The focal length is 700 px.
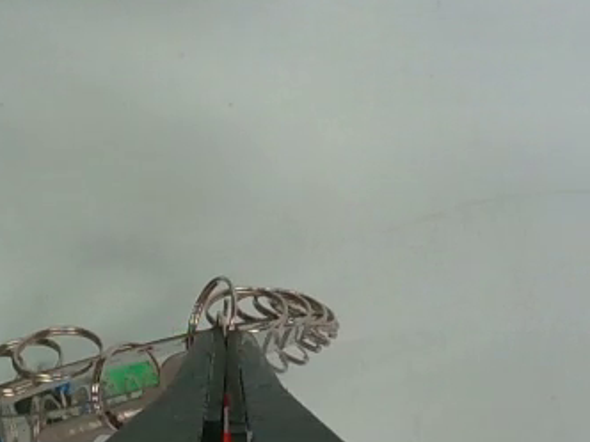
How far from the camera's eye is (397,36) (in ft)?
1.866

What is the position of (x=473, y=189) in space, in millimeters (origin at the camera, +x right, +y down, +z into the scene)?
(138, -24, 559)

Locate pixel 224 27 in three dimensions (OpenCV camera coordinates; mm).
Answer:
(-49, -133, 485)

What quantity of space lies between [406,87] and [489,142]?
87 mm

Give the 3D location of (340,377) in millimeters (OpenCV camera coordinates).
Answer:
(28, 99, 440)

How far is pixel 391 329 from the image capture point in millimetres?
475

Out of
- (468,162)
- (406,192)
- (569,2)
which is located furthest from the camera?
(569,2)

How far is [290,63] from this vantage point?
1.659 feet

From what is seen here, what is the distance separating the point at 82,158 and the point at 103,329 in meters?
0.102

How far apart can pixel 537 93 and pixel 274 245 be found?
0.318 meters

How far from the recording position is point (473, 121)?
58.3cm

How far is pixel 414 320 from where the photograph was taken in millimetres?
488

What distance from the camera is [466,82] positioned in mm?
594

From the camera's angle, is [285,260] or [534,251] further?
[534,251]

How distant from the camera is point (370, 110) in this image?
1.738 ft

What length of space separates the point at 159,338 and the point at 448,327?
0.719 feet

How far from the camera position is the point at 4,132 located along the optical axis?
381 mm

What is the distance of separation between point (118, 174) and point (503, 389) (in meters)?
0.314

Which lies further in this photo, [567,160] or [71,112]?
[567,160]

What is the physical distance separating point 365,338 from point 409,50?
24.3 cm

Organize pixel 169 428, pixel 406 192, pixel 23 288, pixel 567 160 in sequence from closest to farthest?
pixel 169 428 → pixel 23 288 → pixel 406 192 → pixel 567 160

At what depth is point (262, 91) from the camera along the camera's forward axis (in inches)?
19.07

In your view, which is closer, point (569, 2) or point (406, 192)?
point (406, 192)
